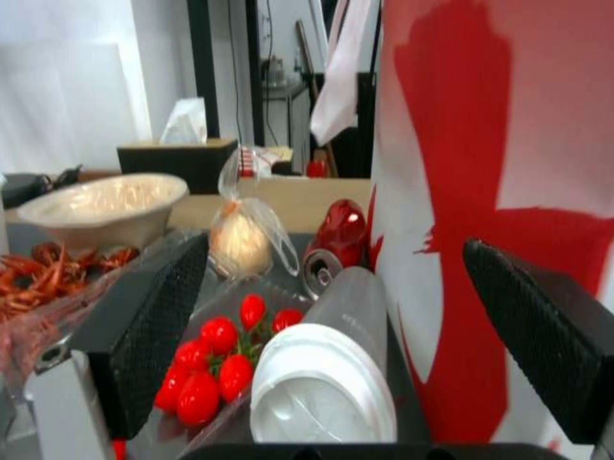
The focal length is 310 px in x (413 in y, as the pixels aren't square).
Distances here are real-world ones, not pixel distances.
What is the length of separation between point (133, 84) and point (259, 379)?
27.30 inches

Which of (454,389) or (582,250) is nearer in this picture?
(582,250)

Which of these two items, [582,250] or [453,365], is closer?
[582,250]

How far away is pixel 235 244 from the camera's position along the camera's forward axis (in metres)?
0.387

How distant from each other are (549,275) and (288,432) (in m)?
0.145

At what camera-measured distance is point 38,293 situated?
1.105 ft

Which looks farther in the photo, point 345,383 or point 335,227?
point 335,227

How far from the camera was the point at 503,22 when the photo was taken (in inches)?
4.97

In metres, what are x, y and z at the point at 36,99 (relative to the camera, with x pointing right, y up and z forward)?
(-0.655, 0.237, 0.741)

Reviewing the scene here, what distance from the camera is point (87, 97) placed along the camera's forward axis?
672 mm

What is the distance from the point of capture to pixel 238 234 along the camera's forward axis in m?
0.394

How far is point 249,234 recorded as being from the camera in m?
0.399

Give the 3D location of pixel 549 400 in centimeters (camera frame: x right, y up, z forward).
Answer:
(6.3, -3.3, 8.0)

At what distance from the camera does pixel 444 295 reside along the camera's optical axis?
0.187 meters

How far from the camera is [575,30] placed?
101 mm

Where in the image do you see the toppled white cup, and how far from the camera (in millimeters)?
(333, 377), 162 millimeters

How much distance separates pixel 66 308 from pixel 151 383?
30.3cm

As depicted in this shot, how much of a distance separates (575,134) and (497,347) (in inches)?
3.08
